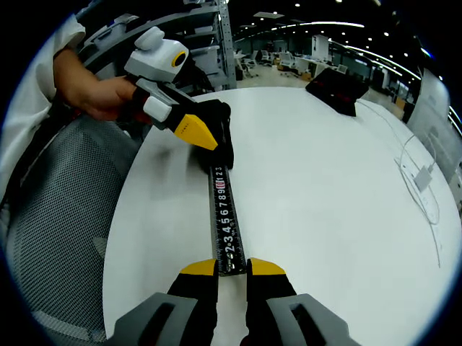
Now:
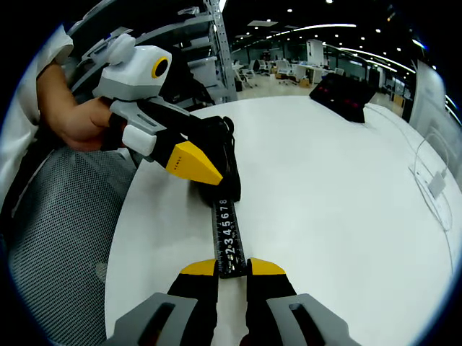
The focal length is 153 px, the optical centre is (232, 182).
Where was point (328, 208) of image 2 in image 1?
[311, 184]
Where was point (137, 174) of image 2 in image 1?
[140, 150]
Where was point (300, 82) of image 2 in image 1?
[302, 75]
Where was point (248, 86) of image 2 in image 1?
[249, 75]
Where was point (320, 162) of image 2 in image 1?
[307, 146]
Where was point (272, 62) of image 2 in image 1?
[275, 53]
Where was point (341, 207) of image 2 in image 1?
[322, 185]
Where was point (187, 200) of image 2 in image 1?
[186, 171]
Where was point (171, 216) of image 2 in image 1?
[171, 184]
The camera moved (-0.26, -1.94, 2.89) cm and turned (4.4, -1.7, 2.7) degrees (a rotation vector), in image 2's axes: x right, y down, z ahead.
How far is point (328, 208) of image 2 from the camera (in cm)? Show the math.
Same point in image 1: (311, 184)
Lens distortion: too large to triangulate
Depth by eye ~ 15.3 cm
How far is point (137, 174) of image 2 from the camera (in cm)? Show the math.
Same point in image 1: (140, 150)
Lens distortion: too large to triangulate
Depth by eye ~ 25.4 cm
